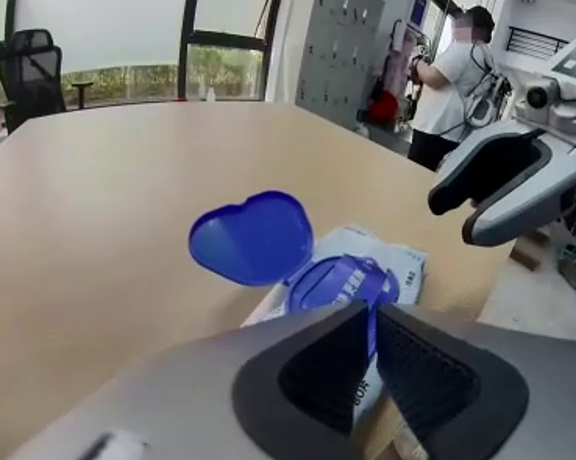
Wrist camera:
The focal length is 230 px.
Let me know whether the pack @ (397, 264) is farther from the camera than 0.3 m. Format: JSON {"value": false}
Please report the distance between the lens and the spot at pixel (267, 120). [m] Format: JSON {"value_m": 0.702}
Checking: how far is the spot at pixel (186, 147) from my camera right now, in m? Format: JSON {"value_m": 0.481}
Which of the spot at pixel (430, 10) and the spot at pixel (312, 178) is at the front, depth-wise? Format: JSON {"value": "spot at pixel (312, 178)"}
